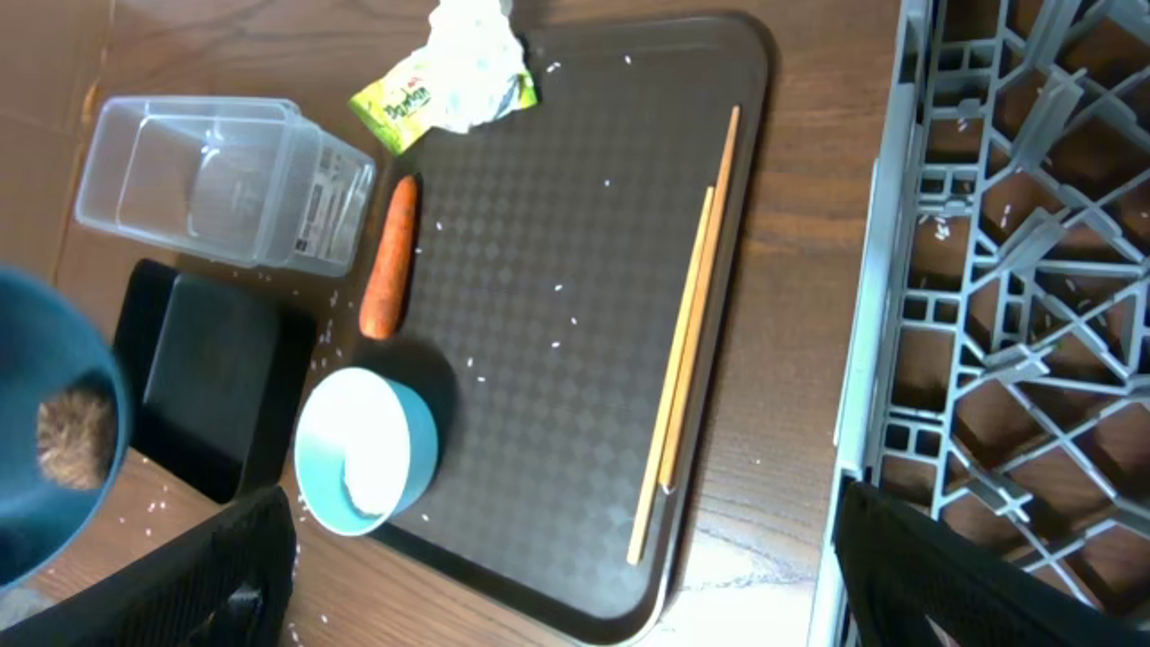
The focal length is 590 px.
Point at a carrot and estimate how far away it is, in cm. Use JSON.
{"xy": [381, 308], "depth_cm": 46.0}
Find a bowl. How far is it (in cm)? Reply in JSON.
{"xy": [365, 419], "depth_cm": 46.0}
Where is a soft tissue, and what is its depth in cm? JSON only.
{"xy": [460, 81], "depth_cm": 42.3}
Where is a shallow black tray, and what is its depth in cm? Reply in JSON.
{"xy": [565, 189], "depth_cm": 42.2}
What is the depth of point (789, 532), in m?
0.324
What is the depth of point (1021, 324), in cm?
27.4
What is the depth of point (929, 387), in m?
0.295
